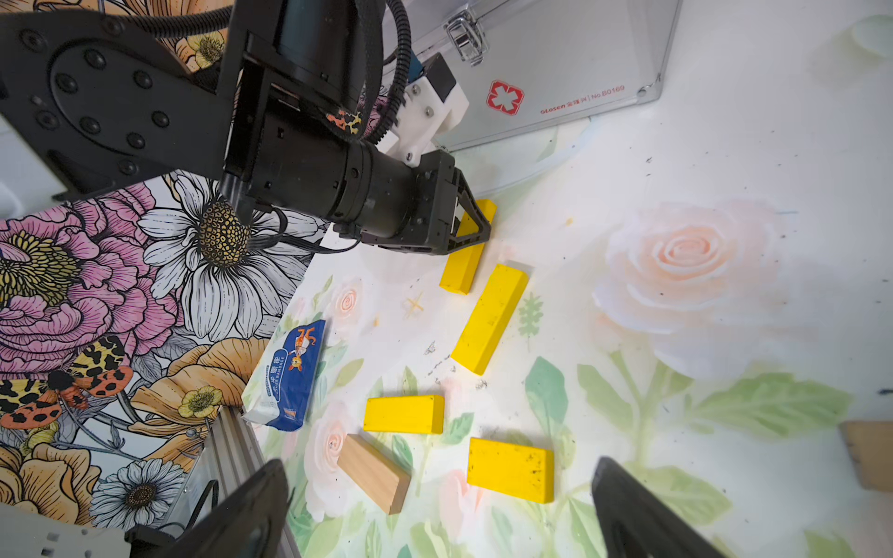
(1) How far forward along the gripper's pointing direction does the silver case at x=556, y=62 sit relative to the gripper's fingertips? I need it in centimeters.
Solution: Approx. 26.0 centimeters.
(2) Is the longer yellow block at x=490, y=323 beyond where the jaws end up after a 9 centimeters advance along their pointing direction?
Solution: Yes.
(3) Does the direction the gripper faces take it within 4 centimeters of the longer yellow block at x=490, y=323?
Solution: No.
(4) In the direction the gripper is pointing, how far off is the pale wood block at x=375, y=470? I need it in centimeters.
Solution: Approx. 12.9 centimeters.
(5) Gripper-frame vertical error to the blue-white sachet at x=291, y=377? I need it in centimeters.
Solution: Down by 20.0 centimeters.
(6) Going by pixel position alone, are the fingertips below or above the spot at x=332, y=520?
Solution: Above.
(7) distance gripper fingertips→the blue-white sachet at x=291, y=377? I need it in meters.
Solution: Approx. 0.390 meters.
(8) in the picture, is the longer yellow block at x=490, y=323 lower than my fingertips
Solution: No.
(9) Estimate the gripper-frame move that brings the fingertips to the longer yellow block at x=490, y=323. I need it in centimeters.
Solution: Right by 4.4 centimeters, down by 5.7 centimeters, forward by 17.0 centimeters.
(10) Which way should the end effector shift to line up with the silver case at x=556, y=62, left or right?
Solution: Right.
